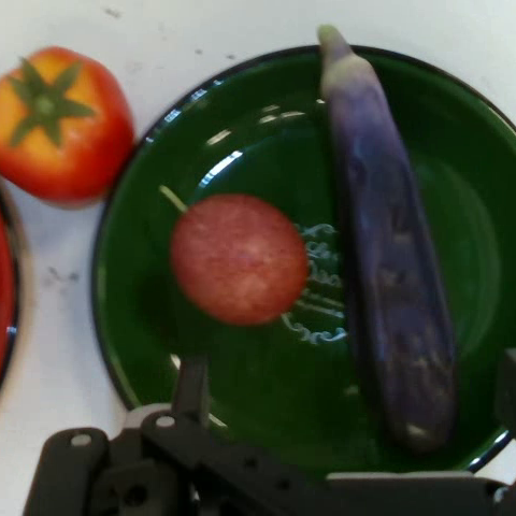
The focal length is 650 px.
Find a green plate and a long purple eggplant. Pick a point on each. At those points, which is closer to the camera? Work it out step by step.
Green plate: pixel (487, 215), depth: about 33.0 cm
Long purple eggplant: pixel (389, 247), depth: about 29.9 cm
Comparison: 29.9 < 33.0
Closer to the camera: long purple eggplant
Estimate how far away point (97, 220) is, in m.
0.36
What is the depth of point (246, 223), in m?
0.29
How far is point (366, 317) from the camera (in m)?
0.30
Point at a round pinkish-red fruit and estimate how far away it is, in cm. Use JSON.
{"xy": [239, 259], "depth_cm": 28.9}
